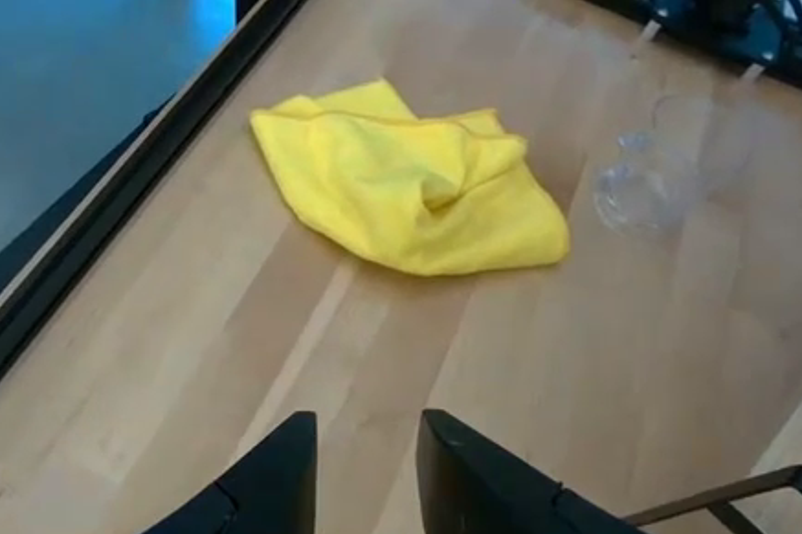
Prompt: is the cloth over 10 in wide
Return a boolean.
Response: false

